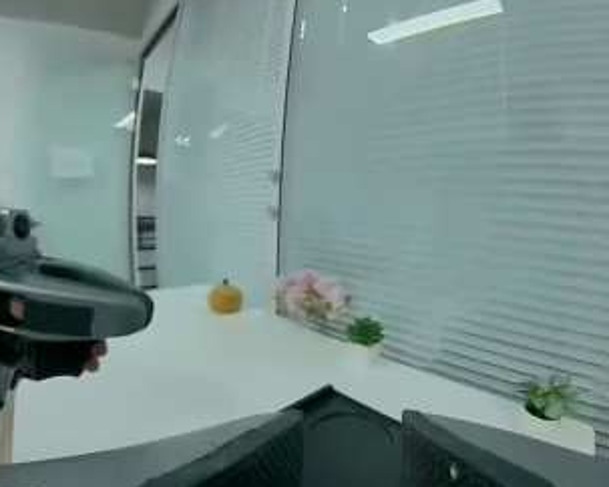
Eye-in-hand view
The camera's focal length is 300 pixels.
Please report the distance between the lens and the point at 495,385.
16.1 inches
In the actual world, the point at 191,182 is how far from the point at 425,353?
46.3 inches
At what distance from the camera does the point at 191,182 appear?
51.7 inches
Tell me which of the point at 451,371 and the point at 322,419 sits nearer to the lens.
the point at 322,419
